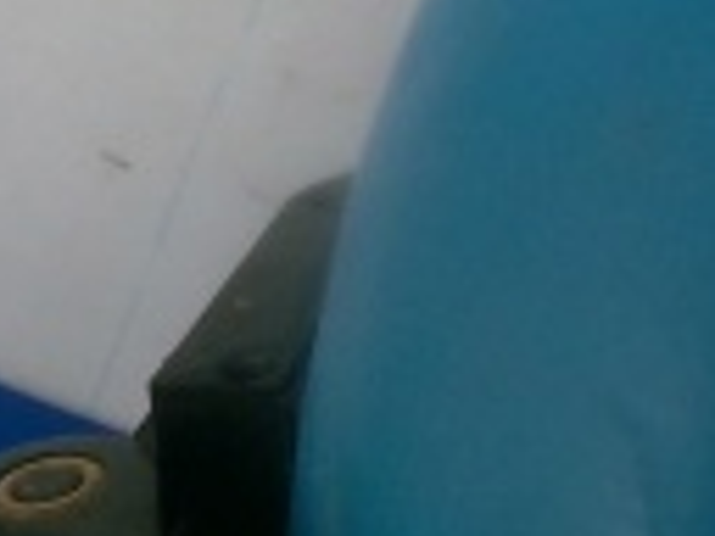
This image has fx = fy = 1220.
<question>Between the point at <293, 360> and the point at <192, 159>, which is nearer the lens?</question>
<answer>point at <293, 360></answer>
<question>Depth to the point at <30, 2>, please. Answer in mm. Roughly is fine. Number only.</question>
<answer>225</answer>
<question>In this picture, how far from the camera is the point at <511, 505> in mm? Roughly is fine. Number only.</question>
<answer>65</answer>
<question>I want to know how far the point at <19, 80> is from the camera. Answer in mm. Roughly is fine. Number only.</question>
<answer>231</answer>
<question>how far away is the point at <30, 293> from the camera in this shot
Answer in mm. Roughly is fine. Number only.</question>
<answer>247</answer>
<question>is the point at <561, 226> further away than 33 mm from cam
True or false?</question>
<answer>True</answer>
